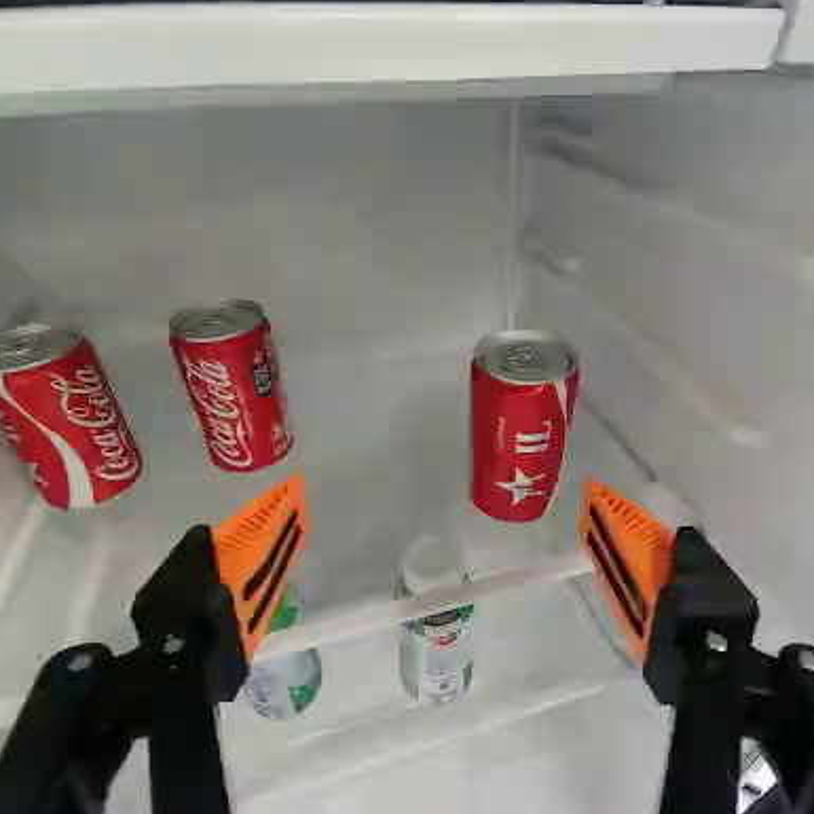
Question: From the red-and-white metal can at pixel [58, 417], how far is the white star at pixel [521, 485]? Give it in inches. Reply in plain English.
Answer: The 3D distance between the red-and-white metal can at pixel [58, 417] and the white star at pixel [521, 485] comes to 10.2 inches.

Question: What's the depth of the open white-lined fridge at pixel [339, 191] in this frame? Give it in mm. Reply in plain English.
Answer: From where the picture was taken, the open white-lined fridge at pixel [339, 191] is about 401 millimeters away.

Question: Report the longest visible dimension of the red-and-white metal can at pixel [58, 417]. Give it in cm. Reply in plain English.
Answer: Lengthwise, the red-and-white metal can at pixel [58, 417] comes in at around 11.2 centimeters.

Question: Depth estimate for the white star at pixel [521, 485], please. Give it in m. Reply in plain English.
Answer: The white star at pixel [521, 485] lies at roughly 0.284 meters from the camera.

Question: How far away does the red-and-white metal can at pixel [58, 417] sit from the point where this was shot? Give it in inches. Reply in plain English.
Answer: Looking through the camera, the red-and-white metal can at pixel [58, 417] is about 10.8 inches away.

